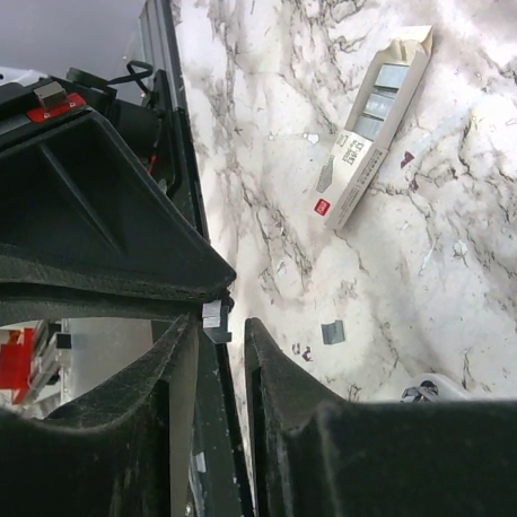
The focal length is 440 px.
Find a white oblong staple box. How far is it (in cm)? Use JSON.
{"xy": [395, 71], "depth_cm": 25.0}
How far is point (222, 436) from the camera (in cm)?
36.7
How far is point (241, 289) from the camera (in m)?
0.373
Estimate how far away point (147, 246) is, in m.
0.145
